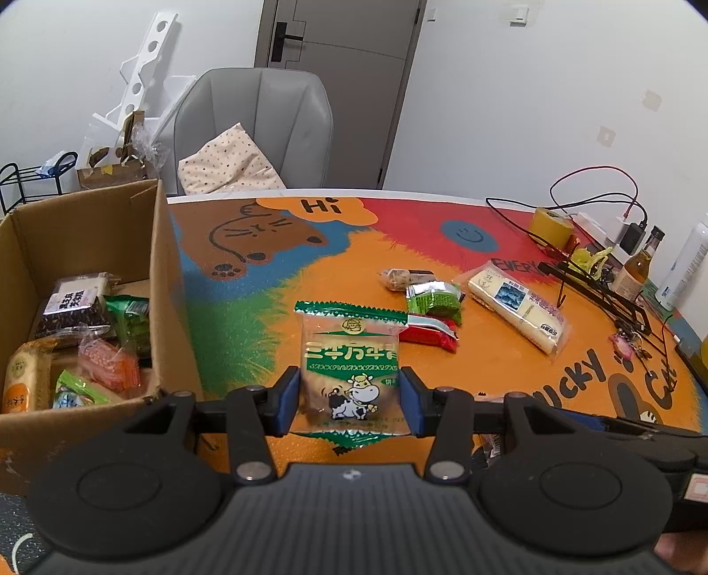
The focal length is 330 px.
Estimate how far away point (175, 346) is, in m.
0.14
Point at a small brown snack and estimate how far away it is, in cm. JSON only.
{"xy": [401, 279], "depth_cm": 32.0}
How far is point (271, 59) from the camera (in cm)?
138.7
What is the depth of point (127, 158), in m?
1.24
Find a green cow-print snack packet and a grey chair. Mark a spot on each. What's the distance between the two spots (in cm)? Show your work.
Green cow-print snack packet: pixel (352, 367), depth ≈ 14.8 cm
Grey chair: pixel (255, 128), depth ≈ 89.4 cm
Difference in the image plane ≈ 62.3 cm
Depth difference = 89.4 − 14.8 = 74.6 cm
Total distance = √(difference in the image plane² + depth difference²) = √(62.3² + 74.6²) = 97.2 cm
